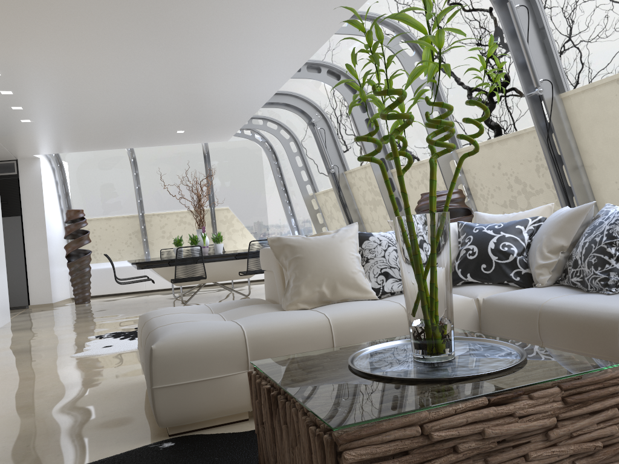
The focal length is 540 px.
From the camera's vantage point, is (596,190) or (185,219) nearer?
(596,190)

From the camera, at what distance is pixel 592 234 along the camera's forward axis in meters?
2.82

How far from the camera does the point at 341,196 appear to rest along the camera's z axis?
9.03 meters

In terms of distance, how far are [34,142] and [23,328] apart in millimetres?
3420

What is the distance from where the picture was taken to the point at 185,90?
22.5ft

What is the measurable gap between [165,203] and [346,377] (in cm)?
1069

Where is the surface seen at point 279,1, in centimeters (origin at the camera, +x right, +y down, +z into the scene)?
(-25, -195, 453)

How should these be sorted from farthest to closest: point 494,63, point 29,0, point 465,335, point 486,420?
point 494,63 → point 29,0 → point 465,335 → point 486,420

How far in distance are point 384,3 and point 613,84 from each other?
97.0 inches

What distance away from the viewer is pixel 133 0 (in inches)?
169

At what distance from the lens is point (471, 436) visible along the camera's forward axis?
4.72 ft

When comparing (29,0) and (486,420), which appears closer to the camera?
(486,420)

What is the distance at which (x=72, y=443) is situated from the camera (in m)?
2.61

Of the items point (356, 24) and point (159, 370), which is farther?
point (159, 370)

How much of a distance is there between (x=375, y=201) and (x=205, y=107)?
291 cm

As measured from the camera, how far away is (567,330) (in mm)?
2504

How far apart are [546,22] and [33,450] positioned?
4.78 m

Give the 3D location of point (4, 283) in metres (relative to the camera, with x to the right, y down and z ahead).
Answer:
(-4.65, 0.79, 8.18)

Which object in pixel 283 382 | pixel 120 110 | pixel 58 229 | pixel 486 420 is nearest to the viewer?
pixel 486 420

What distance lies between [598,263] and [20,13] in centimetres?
455

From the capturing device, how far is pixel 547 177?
5.06m

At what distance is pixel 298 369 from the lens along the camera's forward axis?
193cm

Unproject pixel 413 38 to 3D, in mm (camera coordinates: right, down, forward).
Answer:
(1163, -2162, 5981)
